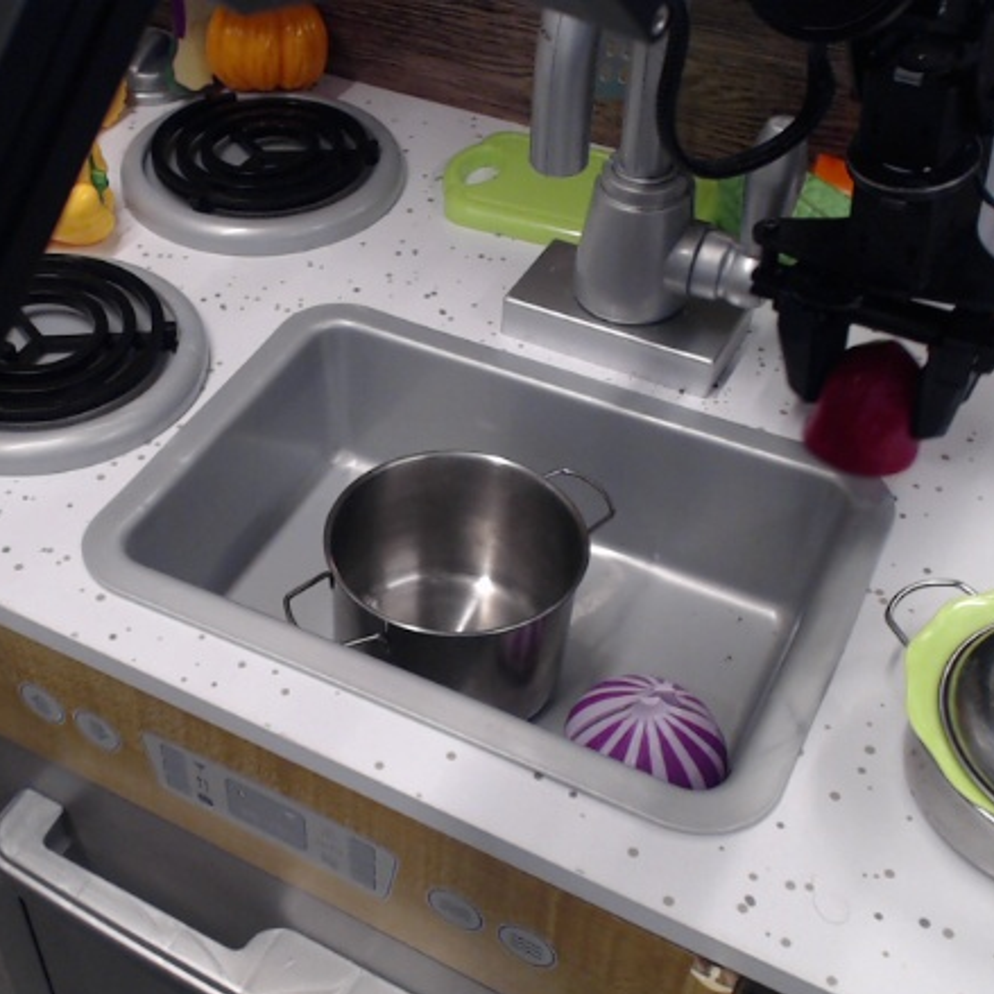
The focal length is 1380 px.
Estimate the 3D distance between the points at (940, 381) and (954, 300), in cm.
3.1
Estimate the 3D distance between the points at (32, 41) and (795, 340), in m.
0.394
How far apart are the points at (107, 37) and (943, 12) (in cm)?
27.9
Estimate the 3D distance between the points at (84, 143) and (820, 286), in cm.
38.0
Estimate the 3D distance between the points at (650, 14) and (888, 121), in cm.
27.6
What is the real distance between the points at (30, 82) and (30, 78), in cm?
0.1
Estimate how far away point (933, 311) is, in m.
0.479
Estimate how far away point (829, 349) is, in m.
0.520
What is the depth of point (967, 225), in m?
0.472
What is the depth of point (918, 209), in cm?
44.0
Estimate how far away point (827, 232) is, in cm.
48.8
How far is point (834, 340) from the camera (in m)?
0.520
